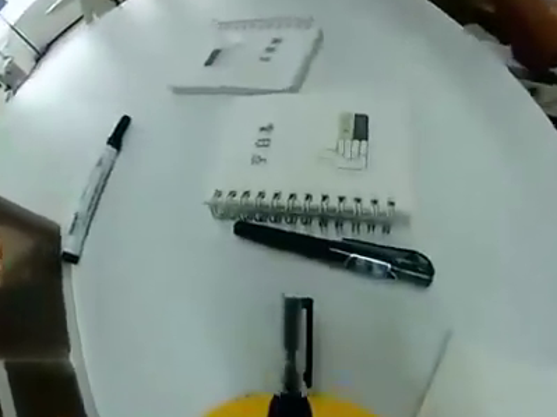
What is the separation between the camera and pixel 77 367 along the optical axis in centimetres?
14.6

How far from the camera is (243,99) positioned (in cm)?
19.0

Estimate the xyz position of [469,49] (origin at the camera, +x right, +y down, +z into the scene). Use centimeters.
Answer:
(15.7, -14.5, 18.6)

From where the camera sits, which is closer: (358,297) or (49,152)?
(358,297)

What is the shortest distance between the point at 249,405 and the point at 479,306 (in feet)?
0.390

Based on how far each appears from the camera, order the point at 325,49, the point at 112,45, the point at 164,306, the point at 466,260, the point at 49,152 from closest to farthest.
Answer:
1. the point at 466,260
2. the point at 164,306
3. the point at 325,49
4. the point at 49,152
5. the point at 112,45

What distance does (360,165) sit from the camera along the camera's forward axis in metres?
0.149

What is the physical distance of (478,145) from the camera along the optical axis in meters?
0.151

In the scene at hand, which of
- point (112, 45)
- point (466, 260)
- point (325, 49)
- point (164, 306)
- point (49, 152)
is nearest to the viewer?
point (466, 260)

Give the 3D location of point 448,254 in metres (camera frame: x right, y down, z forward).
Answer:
(0.087, 0.021, 0.131)

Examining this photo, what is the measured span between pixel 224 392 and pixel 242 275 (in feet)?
0.208

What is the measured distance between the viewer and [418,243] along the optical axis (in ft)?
0.450

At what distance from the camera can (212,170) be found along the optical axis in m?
0.168

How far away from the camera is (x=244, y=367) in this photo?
0.431 ft

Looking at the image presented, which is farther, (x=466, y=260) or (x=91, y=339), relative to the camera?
(x=91, y=339)

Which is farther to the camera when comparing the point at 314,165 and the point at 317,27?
the point at 317,27

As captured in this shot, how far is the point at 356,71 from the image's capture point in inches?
7.52

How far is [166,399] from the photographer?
0.433 feet

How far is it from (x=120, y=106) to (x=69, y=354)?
21.5 cm

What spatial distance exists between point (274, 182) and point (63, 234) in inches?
6.87

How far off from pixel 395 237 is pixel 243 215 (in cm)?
8.1

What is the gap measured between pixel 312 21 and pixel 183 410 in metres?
0.293

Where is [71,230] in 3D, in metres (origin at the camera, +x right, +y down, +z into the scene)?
(-0.156, 0.010, 0.183)
